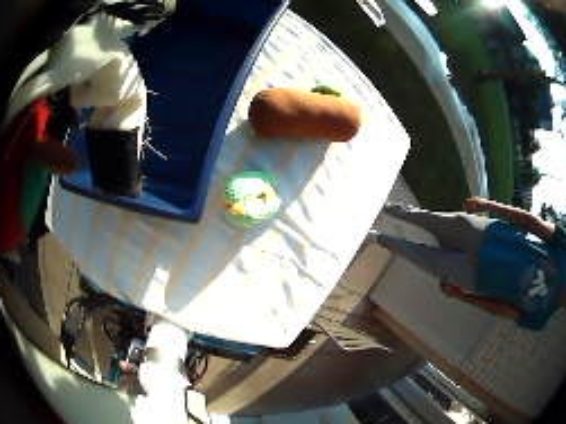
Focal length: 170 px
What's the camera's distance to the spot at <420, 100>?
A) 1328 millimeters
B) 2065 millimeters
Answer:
A
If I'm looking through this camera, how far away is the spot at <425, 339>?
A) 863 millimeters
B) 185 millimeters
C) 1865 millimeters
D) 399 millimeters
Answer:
A
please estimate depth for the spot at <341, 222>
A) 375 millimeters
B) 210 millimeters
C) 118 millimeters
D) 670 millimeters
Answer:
A
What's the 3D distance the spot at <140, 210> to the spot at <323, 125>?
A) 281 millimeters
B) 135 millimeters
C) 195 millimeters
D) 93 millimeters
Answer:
A
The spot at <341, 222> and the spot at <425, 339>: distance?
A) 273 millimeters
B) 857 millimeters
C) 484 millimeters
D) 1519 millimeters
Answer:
D
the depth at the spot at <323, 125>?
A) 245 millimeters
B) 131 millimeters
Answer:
A
